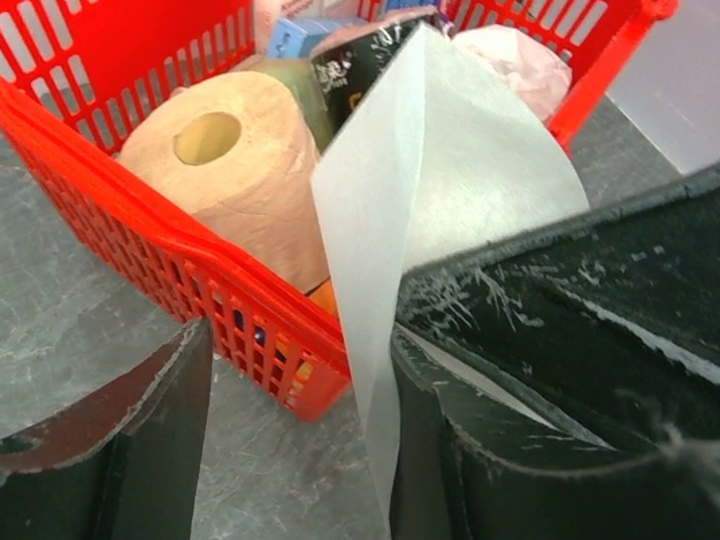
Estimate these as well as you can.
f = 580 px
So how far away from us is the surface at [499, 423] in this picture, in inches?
3.3 inches.

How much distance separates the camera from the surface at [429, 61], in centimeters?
12.1 centimeters.

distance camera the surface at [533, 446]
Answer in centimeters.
7.5 centimeters.

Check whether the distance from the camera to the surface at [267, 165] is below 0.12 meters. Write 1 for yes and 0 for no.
0

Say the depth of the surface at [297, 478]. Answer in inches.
16.5 inches.

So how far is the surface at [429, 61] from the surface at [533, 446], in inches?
3.2 inches.

